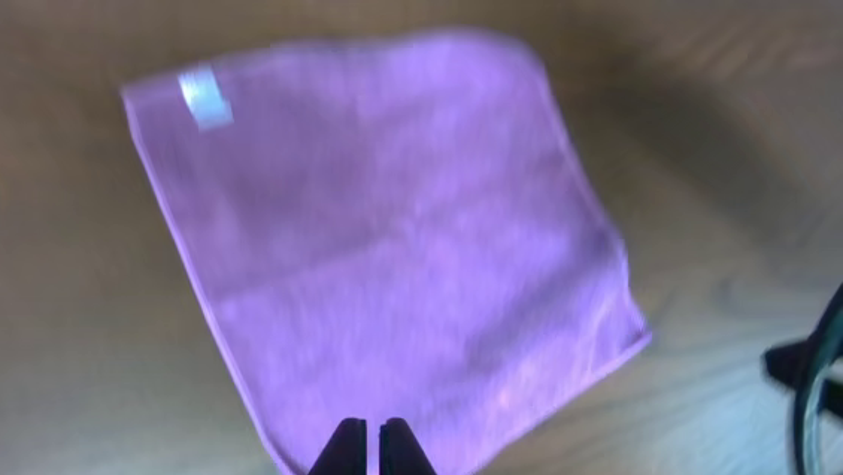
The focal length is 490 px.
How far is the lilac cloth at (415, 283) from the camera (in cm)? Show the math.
True size ≈ 30.4 cm
Opposite edges: (310, 43), (491, 457)
Size in the image = √((491 - 310)² + (457 - 43)²) = 452 px
Distance = focal length · true size / size in the image = 490 · 30.4 / 452 = 33.0 cm
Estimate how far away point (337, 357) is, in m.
0.297
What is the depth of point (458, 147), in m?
0.352
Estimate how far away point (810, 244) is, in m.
0.463
